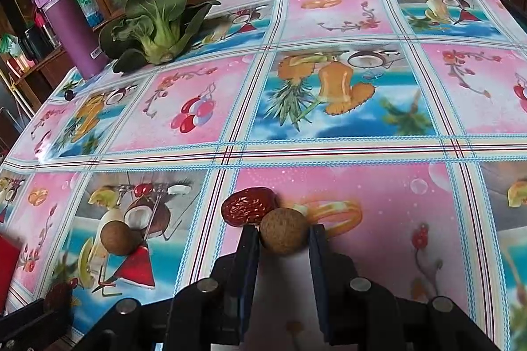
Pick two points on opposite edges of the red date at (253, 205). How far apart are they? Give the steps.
Real size ≈ 3.0 cm
Opposite edges: (220, 211), (279, 201)
Size in the image = √((279 − 220)² + (211 − 201)²) = 60 px
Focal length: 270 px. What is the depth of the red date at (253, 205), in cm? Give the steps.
Depth = focal length × real size / size in the image = 270 × 3.0 / 60 = 13.5 cm
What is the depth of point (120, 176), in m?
0.19
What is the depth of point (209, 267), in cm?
12.9
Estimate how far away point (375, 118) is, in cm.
17.0
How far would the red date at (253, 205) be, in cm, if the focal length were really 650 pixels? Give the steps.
Depth = focal length × real size / size in the image = 650 × 3.0 / 60 = 32.5 cm
